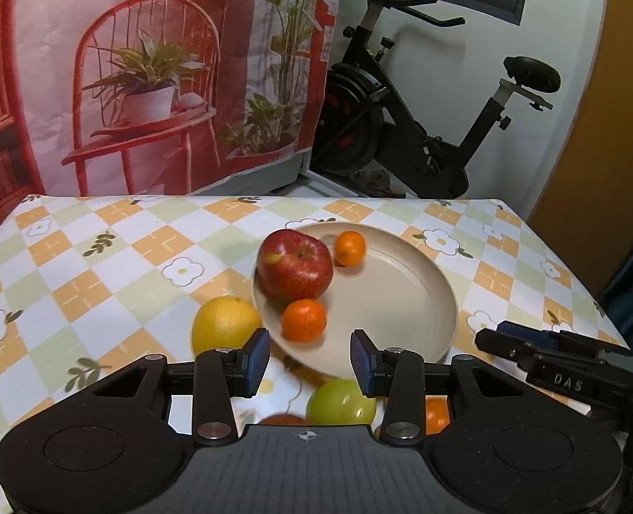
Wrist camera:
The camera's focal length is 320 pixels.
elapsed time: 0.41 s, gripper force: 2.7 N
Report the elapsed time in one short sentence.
The elapsed time is 0.41 s.
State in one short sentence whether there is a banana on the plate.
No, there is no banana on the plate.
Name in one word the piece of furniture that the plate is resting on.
Table
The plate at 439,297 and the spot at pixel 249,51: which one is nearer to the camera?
the plate at 439,297
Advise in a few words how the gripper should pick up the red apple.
Grip gently around its sides
